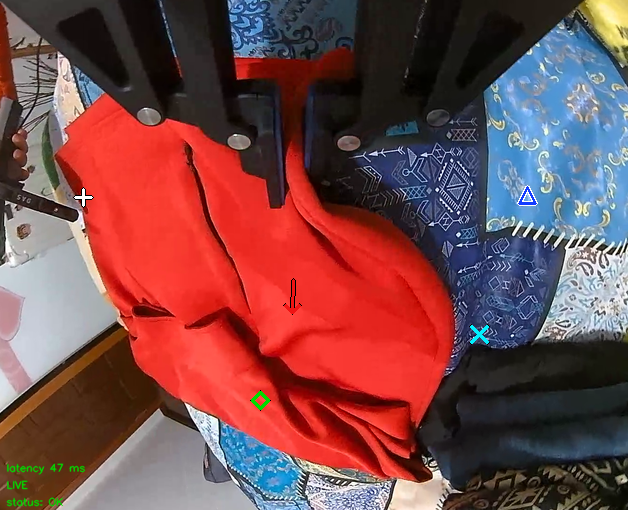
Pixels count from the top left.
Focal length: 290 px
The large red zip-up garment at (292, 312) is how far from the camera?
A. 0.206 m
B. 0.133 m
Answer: A
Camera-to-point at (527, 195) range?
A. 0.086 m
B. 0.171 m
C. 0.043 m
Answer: B
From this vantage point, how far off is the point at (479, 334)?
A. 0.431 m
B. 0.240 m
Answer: B
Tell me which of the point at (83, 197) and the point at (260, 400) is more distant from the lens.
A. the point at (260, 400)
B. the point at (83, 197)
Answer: B
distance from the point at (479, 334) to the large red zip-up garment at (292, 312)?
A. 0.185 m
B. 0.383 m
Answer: A
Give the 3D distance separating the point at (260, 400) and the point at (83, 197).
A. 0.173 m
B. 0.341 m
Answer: B
